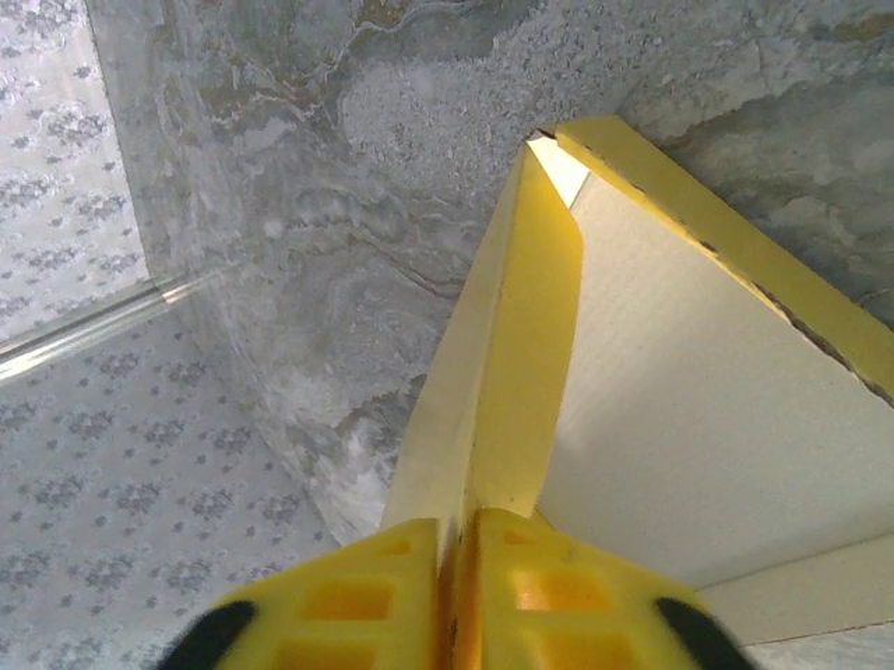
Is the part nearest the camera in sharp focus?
No, the part nearest the camera looks blurry.

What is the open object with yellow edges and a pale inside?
A cardboard box

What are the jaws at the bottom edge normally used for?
They are used to grip and hold things.

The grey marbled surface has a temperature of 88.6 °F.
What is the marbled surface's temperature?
88.6 °F

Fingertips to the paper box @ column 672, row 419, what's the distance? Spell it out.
twelve centimetres

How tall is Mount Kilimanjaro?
About 5,895 metres

